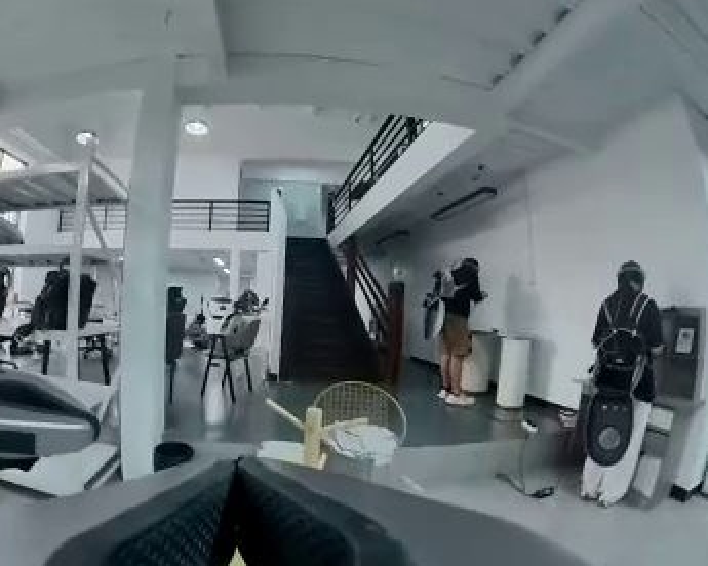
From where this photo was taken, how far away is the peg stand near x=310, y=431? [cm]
40.6
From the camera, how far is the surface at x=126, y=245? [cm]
150.6
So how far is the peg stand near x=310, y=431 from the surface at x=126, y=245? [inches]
68.7
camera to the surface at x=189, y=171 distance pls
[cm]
696.3
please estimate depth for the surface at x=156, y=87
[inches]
64.5
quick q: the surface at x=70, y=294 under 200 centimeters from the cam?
Yes.
